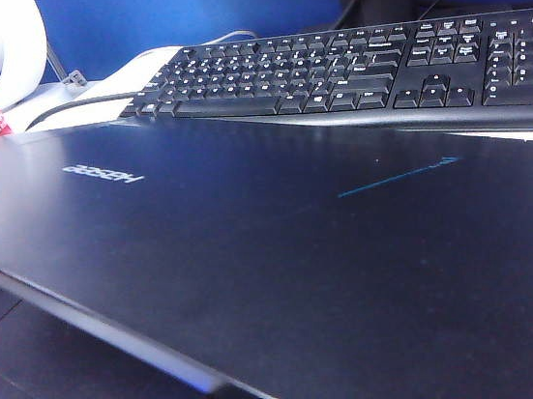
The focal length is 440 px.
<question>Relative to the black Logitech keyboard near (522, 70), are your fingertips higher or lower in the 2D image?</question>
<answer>Lower.</answer>
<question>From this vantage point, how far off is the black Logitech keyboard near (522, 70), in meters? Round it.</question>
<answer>Approx. 0.33 meters.</answer>
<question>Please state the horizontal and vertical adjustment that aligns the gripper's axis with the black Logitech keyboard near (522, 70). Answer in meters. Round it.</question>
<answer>Right: 0.17 meters, then down: 0.03 meters.</answer>
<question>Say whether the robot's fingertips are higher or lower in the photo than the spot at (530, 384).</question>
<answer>Higher.</answer>
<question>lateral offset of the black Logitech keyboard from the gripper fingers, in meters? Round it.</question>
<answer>Right: 0.17 meters.</answer>
